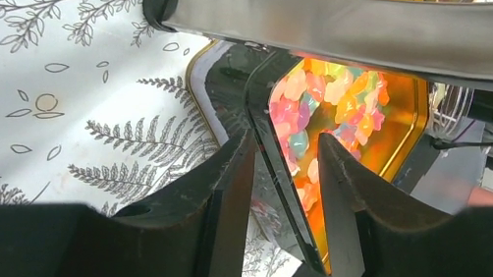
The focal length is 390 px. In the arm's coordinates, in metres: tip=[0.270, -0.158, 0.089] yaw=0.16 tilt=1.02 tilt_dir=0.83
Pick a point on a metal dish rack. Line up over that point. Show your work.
Metal dish rack: pixel (395, 35)
Going straight down, the gripper lands at: (172, 99)
Error right in the picture ~ -0.009 m, ignoring height (the point only appears right of the landing spot because of the viewpoint)
Error up in the picture ~ 0.046 m
Picture right, in the arm's axes = (cos(yaw), sin(yaw)) = (cos(0.16), sin(0.16)) = (0.987, 0.159)
Picture up, in the arm's axes = (-sin(yaw), cos(yaw)) = (-0.159, 0.987)
Move = error right * picture right + error up * picture up = -0.009 * (0.987, 0.159) + 0.046 * (-0.159, 0.987) = (-0.016, 0.044) m
Target = tip + move = (0.270, -0.158) + (-0.016, 0.044) = (0.254, -0.114) m
Distance to move = sqrt((-0.016)**2 + 0.044**2) = 0.047 m
Lined up before the move (within 0.02 m)? 0.047 >= 0.02, so no
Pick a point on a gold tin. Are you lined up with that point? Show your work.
Gold tin: pixel (405, 119)
Going straight down, the gripper lands at: (172, 99)
Error right in the picture ~ 0.218 m
Error up in the picture ~ -0.072 m
Picture right, in the arm's axes = (cos(yaw), sin(yaw)) = (cos(0.16), sin(0.16)) = (0.987, 0.159)
Picture up, in the arm's axes = (-sin(yaw), cos(yaw)) = (-0.159, 0.987)
Move = error right * picture right + error up * picture up = 0.218 * (0.987, 0.159) + (-0.072) * (-0.159, 0.987) = (0.227, -0.036) m
Target = tip + move = (0.270, -0.158) + (0.227, -0.036) = (0.497, -0.194) m
Distance to move = sqrt(0.227**2 + (-0.036)**2) = 0.230 m
Lined up (within 0.02 m)? 0.230 >= 0.02, so no
